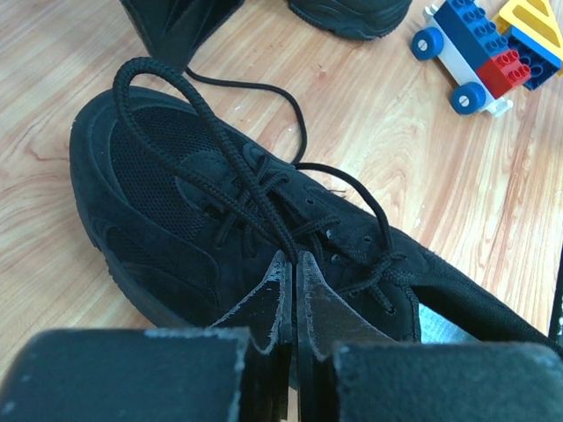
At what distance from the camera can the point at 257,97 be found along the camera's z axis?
0.284 meters

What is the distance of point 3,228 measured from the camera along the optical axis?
8.14 inches

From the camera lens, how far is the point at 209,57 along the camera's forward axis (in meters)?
0.283

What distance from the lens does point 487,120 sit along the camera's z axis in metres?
0.354

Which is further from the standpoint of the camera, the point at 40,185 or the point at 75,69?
the point at 75,69

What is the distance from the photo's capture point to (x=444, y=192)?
1.004 ft

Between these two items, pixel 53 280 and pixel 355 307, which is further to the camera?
pixel 53 280

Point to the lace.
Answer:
(229, 147)

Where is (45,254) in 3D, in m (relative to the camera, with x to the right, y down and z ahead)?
(-0.126, 0.023, 0.208)

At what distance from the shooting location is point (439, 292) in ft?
0.576

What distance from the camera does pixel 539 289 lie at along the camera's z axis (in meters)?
0.301

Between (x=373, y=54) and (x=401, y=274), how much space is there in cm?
25.0

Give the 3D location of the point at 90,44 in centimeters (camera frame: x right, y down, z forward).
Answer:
(-12.7, -11.1, 25.9)

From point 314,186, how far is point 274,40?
0.184 metres

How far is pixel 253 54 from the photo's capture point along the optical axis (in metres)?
0.296

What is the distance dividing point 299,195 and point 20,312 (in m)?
0.153

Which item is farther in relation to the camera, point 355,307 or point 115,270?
point 115,270

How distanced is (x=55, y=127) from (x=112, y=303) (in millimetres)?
112
